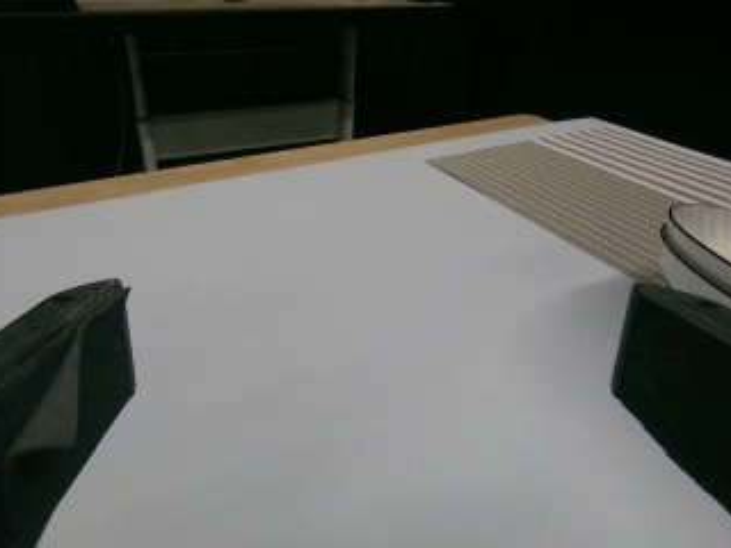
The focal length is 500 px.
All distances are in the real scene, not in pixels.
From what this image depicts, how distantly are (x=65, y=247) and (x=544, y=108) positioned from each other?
1209 millimetres

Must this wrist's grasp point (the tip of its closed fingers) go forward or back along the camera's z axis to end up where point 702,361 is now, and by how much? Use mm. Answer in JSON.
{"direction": "back", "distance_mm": 37}

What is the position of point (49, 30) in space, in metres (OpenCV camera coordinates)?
(-0.773, -0.595, 1.143)

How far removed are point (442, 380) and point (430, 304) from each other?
6.4cm

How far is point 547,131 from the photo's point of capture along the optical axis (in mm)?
619

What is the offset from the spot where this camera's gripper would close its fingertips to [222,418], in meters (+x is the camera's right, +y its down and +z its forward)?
(-0.066, 0.059, 0.109)

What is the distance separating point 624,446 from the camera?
9.11 inches

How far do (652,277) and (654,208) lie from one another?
0.123m

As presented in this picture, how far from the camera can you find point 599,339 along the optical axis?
11.59 inches

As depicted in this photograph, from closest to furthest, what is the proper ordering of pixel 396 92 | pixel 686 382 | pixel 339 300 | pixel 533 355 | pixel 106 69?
pixel 686 382, pixel 533 355, pixel 339 300, pixel 106 69, pixel 396 92

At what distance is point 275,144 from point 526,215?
4.950 ft

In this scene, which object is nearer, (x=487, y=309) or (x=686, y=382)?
(x=686, y=382)

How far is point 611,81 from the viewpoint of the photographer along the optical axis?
1067 mm

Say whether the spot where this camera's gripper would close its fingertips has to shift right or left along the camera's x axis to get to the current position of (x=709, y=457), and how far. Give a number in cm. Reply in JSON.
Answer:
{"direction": "right", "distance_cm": 5.0}

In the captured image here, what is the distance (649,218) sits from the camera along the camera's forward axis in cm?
42.9

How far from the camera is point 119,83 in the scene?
1.472m

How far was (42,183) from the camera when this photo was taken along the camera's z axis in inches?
56.65

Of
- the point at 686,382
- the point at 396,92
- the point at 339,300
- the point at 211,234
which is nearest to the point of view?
the point at 686,382

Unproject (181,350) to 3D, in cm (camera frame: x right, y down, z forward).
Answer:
(-9.9, 4.1, 25.8)

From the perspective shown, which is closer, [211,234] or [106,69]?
[211,234]

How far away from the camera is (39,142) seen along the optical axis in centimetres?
138.1

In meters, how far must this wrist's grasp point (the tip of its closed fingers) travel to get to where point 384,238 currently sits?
0.264

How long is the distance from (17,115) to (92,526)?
5.160 feet

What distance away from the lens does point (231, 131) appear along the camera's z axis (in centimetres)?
169.4

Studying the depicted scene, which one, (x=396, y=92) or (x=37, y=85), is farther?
(x=396, y=92)

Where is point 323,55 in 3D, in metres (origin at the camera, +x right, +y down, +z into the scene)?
(-0.151, -0.764, 1.727)

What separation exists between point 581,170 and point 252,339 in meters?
0.392
